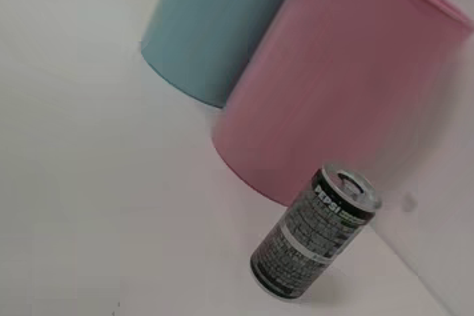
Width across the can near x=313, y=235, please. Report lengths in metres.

The can near x=313, y=235: about 0.050 meters.

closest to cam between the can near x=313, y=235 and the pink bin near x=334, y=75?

The can is the nearer one.

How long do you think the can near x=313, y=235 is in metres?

Maybe 0.110 meters.

